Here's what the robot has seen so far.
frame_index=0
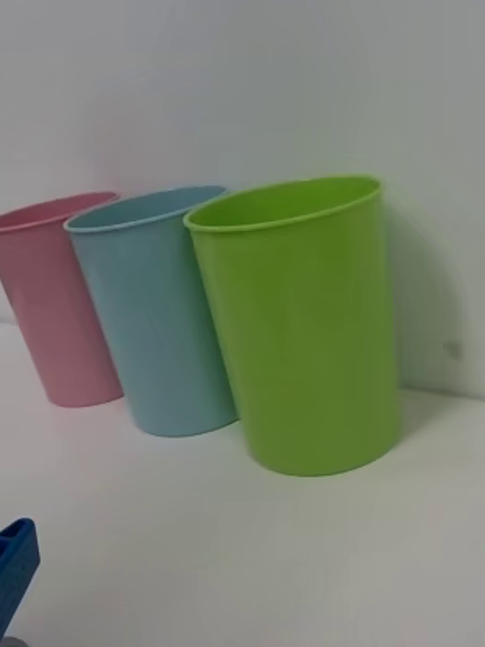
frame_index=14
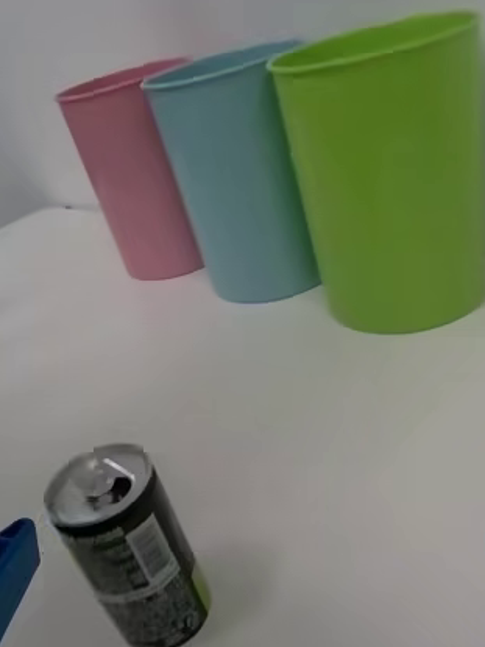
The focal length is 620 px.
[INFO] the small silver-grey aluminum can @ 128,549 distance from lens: 10.8 inches
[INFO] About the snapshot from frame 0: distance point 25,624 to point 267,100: 19.2 inches
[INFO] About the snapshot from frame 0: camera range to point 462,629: 13.8 inches
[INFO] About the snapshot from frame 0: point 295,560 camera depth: 17.0 inches
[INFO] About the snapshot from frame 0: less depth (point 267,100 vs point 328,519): Point 328,519
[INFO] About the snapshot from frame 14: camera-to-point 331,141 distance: 18.0 inches
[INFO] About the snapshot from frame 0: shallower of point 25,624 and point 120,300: Point 25,624
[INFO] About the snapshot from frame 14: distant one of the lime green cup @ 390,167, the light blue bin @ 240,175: The light blue bin
